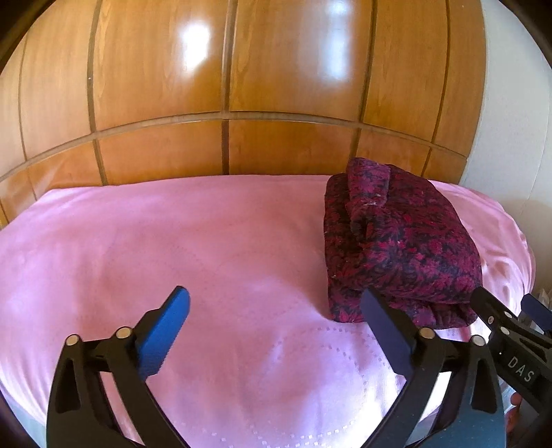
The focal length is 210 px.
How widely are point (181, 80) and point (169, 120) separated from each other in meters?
0.106

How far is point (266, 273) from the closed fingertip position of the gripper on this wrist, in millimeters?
138

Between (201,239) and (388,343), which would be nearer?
(388,343)

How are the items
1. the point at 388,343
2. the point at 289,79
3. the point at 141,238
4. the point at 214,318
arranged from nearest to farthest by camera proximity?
1. the point at 388,343
2. the point at 214,318
3. the point at 141,238
4. the point at 289,79

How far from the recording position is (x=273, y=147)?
0.525 meters

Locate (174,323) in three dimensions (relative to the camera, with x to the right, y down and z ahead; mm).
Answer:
(-50, 46, 90)

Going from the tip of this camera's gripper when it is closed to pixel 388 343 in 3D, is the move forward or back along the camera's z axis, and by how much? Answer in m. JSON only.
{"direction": "back", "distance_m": 0.053}

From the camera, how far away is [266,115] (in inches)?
18.52

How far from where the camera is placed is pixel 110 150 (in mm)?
409

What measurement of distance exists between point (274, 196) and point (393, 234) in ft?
0.969

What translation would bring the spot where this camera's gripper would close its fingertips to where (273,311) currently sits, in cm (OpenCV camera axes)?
(-0.2, 5.4, 9.2)

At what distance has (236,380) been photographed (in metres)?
0.157

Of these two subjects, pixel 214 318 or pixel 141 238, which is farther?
pixel 141 238

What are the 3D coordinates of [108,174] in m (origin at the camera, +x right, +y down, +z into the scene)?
(-0.466, -0.157, 0.442)

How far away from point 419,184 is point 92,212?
1.953 feet

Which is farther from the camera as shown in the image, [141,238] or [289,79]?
[289,79]

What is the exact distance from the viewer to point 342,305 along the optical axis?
0.203m

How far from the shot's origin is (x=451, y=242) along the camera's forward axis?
0.512 feet

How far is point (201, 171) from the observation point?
519mm

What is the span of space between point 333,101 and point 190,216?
453mm

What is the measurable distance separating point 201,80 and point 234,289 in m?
0.460

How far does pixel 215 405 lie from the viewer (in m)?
0.134

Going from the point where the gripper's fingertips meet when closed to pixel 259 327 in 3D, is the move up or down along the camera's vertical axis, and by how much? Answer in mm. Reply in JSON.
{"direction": "down", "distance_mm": 66}

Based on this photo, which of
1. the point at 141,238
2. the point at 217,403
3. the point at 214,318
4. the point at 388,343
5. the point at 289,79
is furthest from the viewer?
the point at 289,79

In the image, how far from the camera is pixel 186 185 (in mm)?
451

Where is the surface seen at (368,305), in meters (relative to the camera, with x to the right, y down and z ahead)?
(0.051, 0.041, 0.104)

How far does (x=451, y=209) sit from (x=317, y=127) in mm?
416
